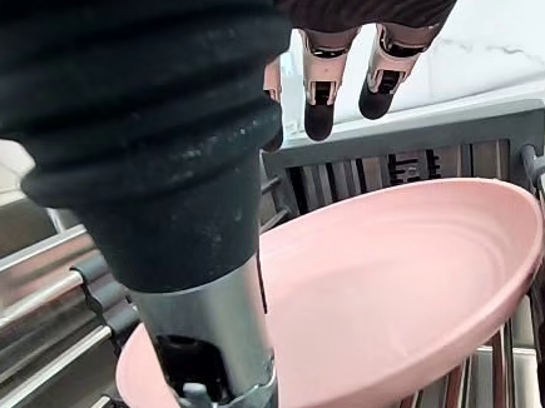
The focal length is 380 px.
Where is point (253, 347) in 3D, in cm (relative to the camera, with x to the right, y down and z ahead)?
(-0.3, 2.7, 6.8)

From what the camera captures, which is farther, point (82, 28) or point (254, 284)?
point (254, 284)

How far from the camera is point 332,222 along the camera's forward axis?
281mm

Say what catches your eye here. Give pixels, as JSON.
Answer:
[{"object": "dish", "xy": [409, 288]}]

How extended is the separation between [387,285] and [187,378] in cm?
16.1

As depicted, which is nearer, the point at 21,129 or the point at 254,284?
the point at 21,129

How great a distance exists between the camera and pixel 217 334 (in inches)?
2.44

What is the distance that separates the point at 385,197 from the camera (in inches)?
10.26

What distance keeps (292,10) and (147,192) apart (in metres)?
0.064

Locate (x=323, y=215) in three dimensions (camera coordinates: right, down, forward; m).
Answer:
(0.040, 0.009, 0.291)

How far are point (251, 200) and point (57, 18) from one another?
0.034m

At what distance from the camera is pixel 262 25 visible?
5.5cm

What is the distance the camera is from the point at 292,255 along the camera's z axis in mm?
273

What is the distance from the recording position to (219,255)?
6.0 cm

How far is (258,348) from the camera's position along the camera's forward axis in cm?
6.9

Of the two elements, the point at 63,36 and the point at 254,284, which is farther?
the point at 254,284

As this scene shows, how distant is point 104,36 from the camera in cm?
4.3
